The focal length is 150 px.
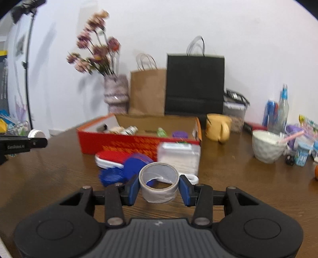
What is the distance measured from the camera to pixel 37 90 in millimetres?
1039

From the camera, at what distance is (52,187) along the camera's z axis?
0.245 metres

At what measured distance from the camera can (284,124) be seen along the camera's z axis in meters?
0.500

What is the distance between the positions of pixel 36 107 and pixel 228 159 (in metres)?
1.738

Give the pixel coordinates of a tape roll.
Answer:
[159,183]

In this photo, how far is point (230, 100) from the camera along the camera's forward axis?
557 millimetres

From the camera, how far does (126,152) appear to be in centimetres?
35.2

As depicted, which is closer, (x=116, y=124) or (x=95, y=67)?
(x=116, y=124)

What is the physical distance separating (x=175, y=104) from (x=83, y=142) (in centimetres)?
41.1

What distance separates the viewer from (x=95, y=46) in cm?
52.1

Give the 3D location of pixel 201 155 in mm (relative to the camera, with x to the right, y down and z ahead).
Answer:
(115, 32, 395)

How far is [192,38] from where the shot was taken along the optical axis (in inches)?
22.83

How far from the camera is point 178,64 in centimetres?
56.2

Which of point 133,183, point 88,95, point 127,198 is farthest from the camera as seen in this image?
point 88,95

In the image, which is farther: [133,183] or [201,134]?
[201,134]

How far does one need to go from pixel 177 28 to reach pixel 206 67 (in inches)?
11.42

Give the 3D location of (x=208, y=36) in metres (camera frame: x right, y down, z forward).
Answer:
(0.240, -0.522, 0.550)

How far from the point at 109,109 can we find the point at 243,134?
0.666m
